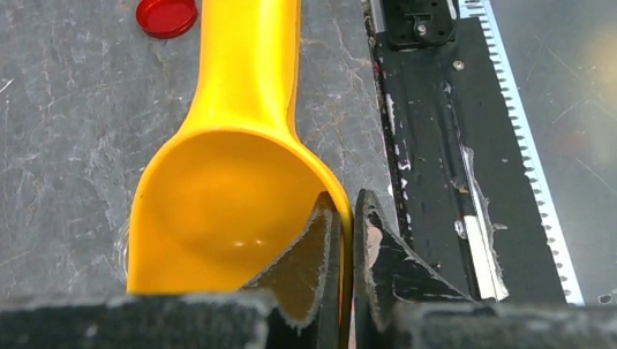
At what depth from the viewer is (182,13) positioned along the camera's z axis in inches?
21.48

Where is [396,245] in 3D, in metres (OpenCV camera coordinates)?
(0.018, 0.014, 0.100)

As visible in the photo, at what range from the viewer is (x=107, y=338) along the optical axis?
34 mm

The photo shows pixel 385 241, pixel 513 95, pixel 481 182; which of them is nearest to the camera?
pixel 385 241

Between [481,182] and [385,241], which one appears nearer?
[385,241]

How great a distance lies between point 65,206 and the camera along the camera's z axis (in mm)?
465

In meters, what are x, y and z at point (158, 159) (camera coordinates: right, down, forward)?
(-0.036, -0.004, 0.126)

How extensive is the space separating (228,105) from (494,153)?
1.210ft

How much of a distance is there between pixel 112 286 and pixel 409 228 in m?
0.250

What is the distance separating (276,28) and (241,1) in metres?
0.010

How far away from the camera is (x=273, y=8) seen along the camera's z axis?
11.7 cm

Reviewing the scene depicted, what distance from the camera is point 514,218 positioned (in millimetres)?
411

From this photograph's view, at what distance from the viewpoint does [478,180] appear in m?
0.429

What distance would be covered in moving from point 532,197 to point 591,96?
13.0 cm

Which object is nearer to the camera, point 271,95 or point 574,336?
point 574,336

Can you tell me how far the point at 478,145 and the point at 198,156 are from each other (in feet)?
1.195

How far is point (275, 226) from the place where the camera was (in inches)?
5.60

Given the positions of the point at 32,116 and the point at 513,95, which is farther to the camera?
the point at 32,116

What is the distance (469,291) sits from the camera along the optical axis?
1.295 ft

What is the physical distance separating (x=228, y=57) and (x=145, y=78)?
1.408 ft

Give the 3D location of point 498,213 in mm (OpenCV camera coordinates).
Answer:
(163, 33, 414)

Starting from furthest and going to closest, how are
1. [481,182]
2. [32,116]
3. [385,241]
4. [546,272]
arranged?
[32,116] → [481,182] → [546,272] → [385,241]

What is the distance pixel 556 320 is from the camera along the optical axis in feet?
0.106
